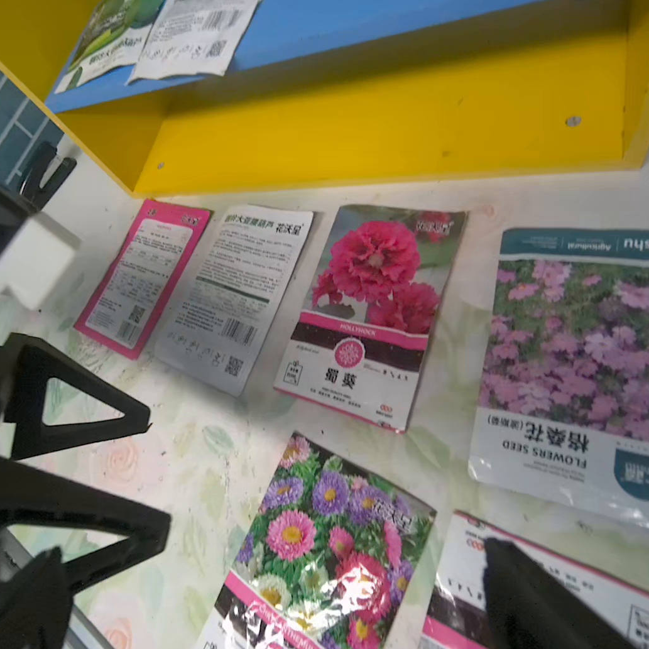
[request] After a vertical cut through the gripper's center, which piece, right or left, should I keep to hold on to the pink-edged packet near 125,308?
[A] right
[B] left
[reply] [B]
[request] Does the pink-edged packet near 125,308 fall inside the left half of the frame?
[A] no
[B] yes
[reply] [B]
